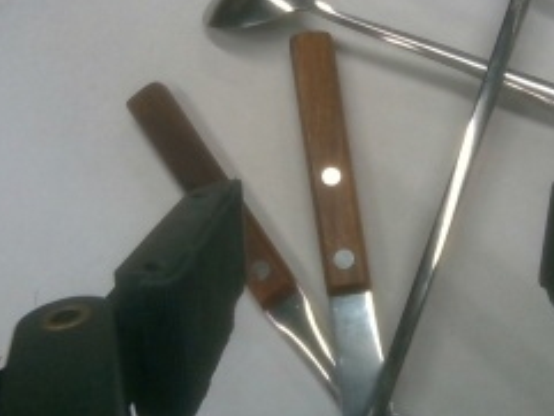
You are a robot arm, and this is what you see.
Give me the depth of the darker wooden handle at <313, 56>. Use a full sentence.
From where the picture was taken, the darker wooden handle at <313, 56> is about 180 mm away.

Tell me the width of the darker wooden handle at <313, 56> in the real world. Use a full sentence.
To fit around the darker wooden handle at <313, 56>, the fingers should spread 14 mm.

